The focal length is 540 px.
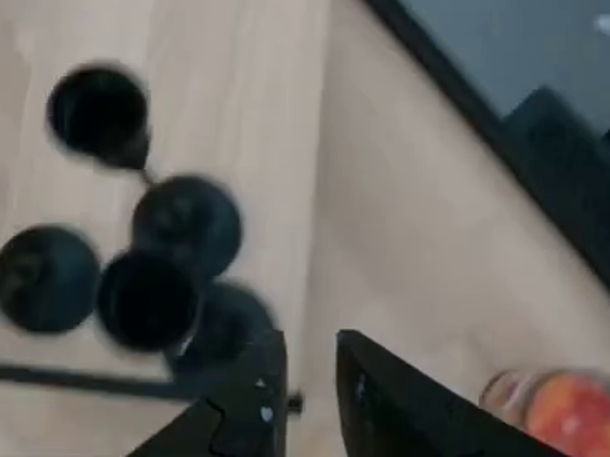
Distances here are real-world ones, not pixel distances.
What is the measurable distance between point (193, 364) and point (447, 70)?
1.177ft

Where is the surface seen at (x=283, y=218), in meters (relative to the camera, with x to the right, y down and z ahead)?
(-0.014, -0.006, 0.332)

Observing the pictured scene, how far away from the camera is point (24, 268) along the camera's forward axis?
0.297 meters

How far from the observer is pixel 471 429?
0.065m

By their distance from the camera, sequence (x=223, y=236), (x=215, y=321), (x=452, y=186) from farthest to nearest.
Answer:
(x=452, y=186), (x=223, y=236), (x=215, y=321)

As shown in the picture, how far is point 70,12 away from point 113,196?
141mm

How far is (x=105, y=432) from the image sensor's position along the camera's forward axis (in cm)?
42.9

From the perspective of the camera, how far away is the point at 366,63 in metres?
0.522

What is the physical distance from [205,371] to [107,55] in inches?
8.71

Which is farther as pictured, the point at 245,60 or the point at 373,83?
the point at 373,83

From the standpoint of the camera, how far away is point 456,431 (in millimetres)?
64

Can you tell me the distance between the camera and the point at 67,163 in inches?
13.27

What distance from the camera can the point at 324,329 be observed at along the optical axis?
458 mm

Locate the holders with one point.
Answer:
(122, 261)

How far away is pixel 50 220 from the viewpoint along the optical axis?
1.071 ft

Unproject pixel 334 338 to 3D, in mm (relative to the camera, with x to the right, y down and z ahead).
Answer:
(24, 94, 456)

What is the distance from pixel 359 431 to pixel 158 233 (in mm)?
249

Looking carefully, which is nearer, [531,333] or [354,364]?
[354,364]
